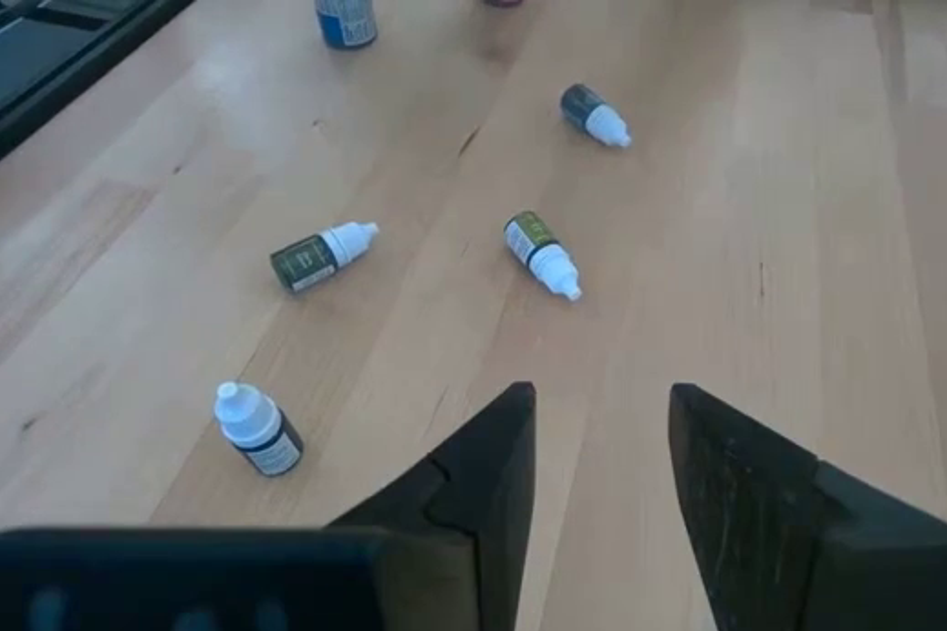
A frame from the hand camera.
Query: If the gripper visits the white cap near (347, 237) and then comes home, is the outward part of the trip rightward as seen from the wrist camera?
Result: no
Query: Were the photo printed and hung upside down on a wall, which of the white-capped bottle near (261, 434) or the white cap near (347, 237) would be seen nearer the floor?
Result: the white cap
